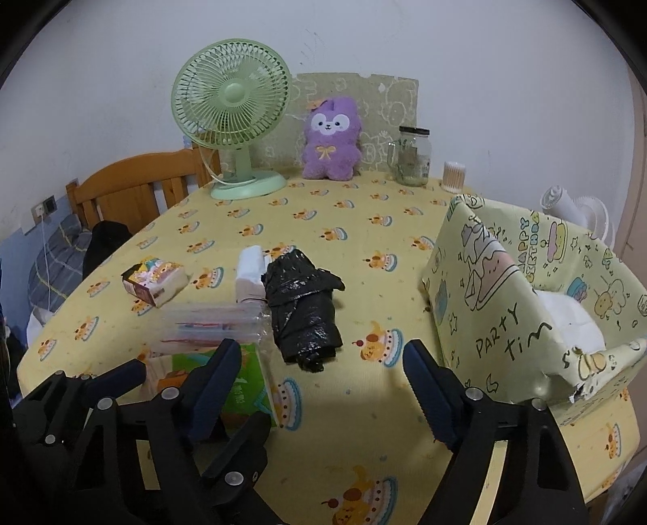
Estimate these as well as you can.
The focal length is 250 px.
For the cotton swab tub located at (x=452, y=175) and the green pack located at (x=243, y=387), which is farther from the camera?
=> The cotton swab tub
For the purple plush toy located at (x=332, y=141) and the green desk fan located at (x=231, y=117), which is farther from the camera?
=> The purple plush toy
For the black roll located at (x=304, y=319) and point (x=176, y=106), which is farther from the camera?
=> Point (x=176, y=106)
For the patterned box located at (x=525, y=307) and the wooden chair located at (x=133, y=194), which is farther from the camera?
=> The wooden chair
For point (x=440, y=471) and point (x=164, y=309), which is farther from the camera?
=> Point (x=164, y=309)
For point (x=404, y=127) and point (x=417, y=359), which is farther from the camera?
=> Point (x=404, y=127)
